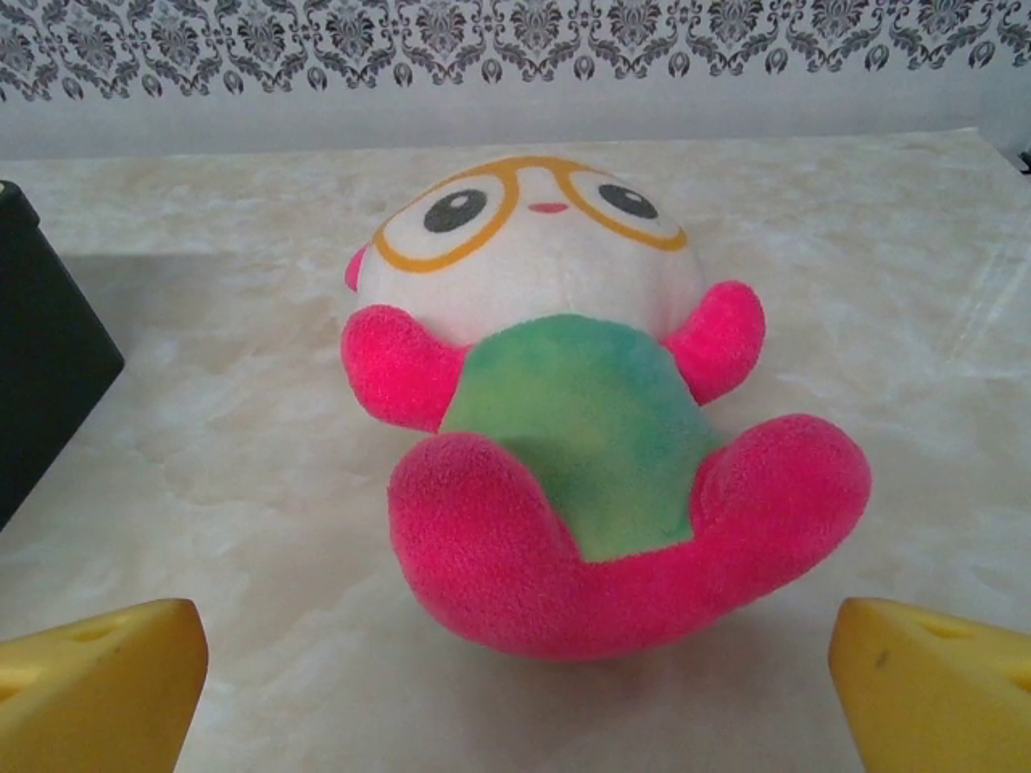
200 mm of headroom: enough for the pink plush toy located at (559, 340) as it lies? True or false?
true
